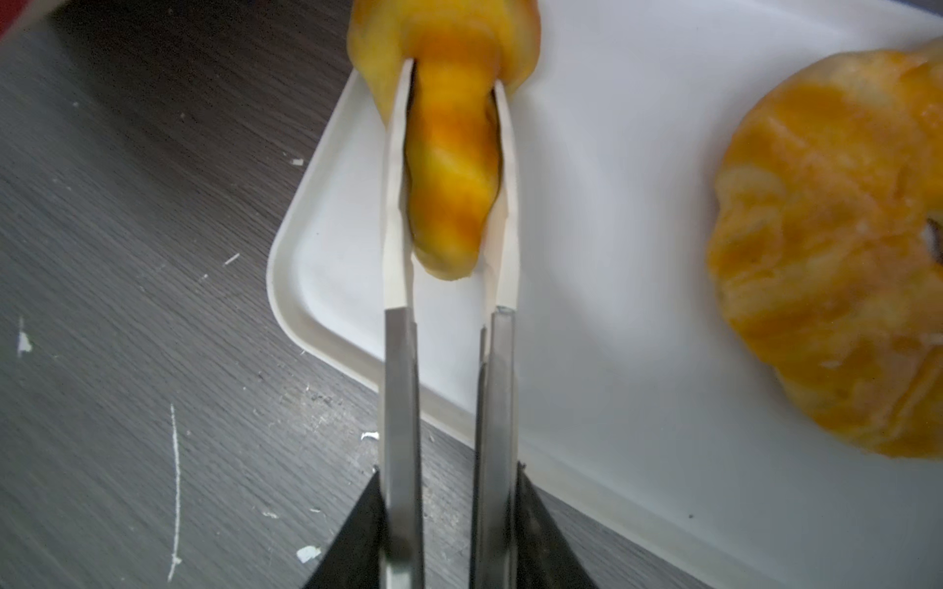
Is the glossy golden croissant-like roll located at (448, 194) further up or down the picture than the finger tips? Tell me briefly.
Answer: The glossy golden croissant-like roll located at (448, 194) is further up in the picture.
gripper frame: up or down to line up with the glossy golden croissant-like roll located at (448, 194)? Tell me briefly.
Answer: The gripper should go up.
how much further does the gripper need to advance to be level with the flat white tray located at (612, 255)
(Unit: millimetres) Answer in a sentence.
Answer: The remaining forward travel before the fingers are even with the flat white tray located at (612, 255) is 75 mm.
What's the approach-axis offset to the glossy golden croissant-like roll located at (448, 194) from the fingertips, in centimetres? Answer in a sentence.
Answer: Depth-wise, along the approach, the glossy golden croissant-like roll located at (448, 194) lies in front of the fingers by 4.3 cm.
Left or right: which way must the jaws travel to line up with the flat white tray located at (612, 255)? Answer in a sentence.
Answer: Aligning the TCP with the flat white tray located at (612, 255) requires a shift to the right.
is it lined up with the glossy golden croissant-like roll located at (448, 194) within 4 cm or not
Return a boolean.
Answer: False
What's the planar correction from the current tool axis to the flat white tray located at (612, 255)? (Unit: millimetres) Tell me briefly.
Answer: You'd move 73 mm right and 37 mm up.
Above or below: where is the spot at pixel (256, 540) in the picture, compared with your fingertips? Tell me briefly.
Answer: The spot at pixel (256, 540) appears below the fingertips in the picture.
